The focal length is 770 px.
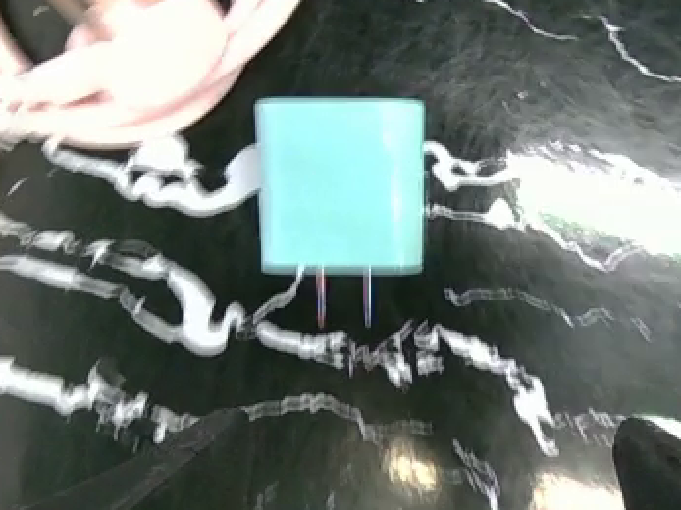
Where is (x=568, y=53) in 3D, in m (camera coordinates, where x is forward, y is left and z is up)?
(0.208, -0.062, 0.055)

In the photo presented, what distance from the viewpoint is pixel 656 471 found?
0.386 feet

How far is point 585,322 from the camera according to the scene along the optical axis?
0.214m

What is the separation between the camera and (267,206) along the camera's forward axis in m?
0.199

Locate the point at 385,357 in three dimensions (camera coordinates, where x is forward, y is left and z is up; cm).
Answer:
(22.4, -1.3, -3.0)

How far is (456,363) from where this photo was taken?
0.221 meters

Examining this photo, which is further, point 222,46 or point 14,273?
point 14,273

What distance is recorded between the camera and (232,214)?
8.94 inches

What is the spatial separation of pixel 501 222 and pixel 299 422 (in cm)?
8.4

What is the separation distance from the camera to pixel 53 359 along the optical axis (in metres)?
0.240

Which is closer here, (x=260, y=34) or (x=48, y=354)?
(x=260, y=34)

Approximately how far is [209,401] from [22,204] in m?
0.078

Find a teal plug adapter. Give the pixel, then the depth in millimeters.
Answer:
(340, 183), 194 millimeters

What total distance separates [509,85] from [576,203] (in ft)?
0.122

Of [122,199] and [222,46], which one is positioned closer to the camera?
[222,46]

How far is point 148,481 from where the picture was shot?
0.105 metres

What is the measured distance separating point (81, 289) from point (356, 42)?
0.351 ft

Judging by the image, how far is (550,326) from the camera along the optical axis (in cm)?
21.5
